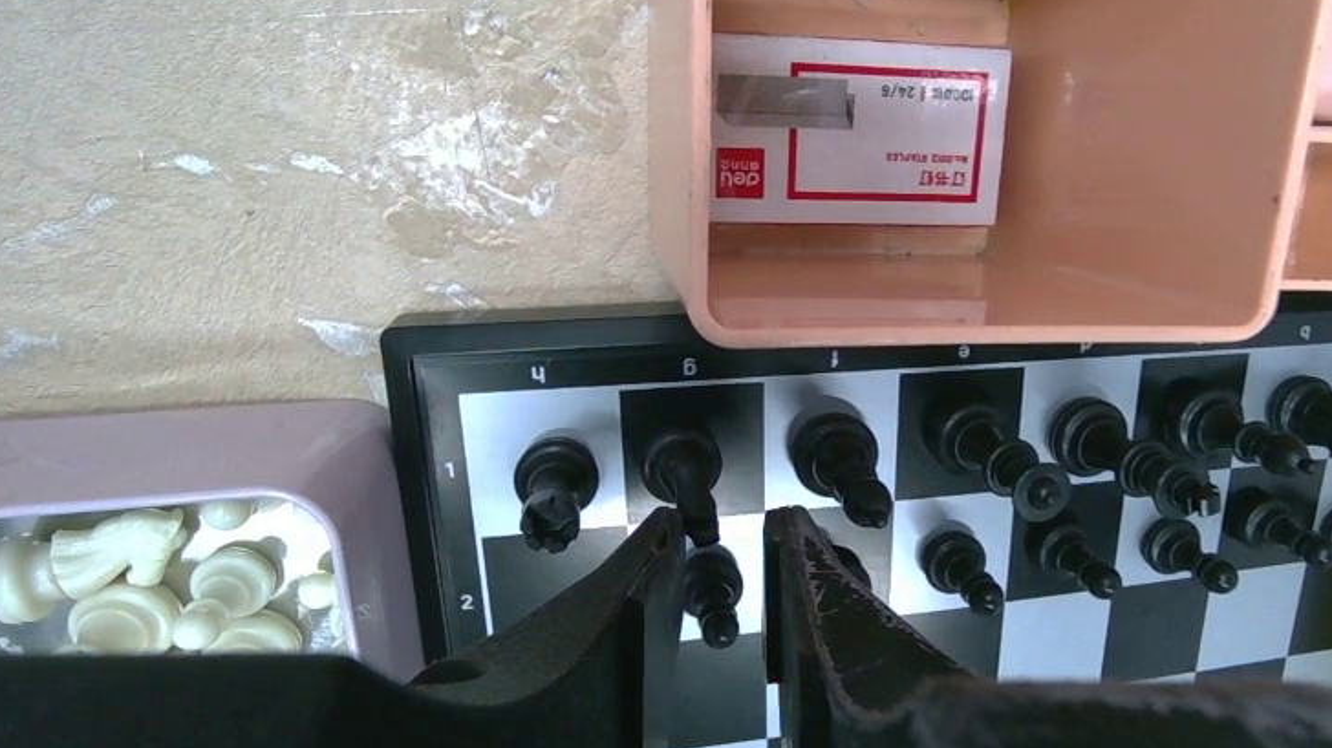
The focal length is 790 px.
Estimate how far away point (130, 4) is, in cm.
14.5
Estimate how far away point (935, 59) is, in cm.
16.1
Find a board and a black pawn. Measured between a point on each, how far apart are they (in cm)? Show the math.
Board: pixel (504, 379), depth ≈ 16.2 cm
Black pawn: pixel (557, 467), depth ≈ 16.0 cm
Gap across the image ≈ 2.1 cm
Depth gap = 16.2 - 16.0 = 0.2 cm
Straight-line distance = sqrt(gap across the image^2 + depth gap^2) = sqrt(2.1^2 + 0.2^2) = 2.1 cm
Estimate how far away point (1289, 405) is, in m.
0.200
